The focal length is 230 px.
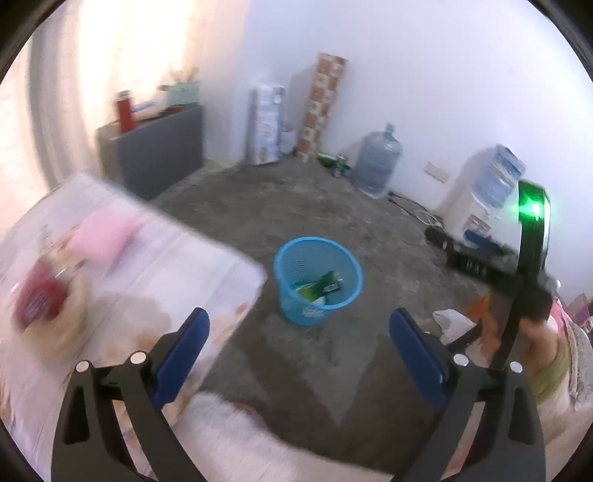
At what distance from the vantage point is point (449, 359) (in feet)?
0.214

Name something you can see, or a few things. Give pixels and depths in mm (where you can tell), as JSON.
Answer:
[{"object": "red can", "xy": [38, 298]}, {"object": "white bag", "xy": [454, 323], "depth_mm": 698}, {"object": "green plastic bottle", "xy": [320, 286], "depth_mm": 684}, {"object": "green light", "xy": [535, 209]}, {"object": "pale cloth", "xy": [122, 281], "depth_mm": 220}]

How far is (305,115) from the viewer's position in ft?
4.188

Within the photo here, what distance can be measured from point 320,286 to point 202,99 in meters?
1.222

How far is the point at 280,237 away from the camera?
3.147 ft

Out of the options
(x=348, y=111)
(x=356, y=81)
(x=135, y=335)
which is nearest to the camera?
(x=135, y=335)

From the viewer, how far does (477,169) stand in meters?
1.089

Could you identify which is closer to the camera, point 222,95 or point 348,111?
point 222,95

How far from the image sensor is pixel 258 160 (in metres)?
1.293

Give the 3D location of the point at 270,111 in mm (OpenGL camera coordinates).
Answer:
(-151, 781, -1122)

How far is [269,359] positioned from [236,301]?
47.2 centimetres

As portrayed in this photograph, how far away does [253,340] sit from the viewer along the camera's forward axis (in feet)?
2.150

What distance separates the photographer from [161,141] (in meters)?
0.828

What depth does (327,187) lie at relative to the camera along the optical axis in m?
1.312

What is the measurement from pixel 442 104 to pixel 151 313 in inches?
62.91

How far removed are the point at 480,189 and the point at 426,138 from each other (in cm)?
46.9

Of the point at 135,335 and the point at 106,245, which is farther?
the point at 106,245

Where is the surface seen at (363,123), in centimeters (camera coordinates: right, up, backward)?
(43.2, 81.6, -128.2)
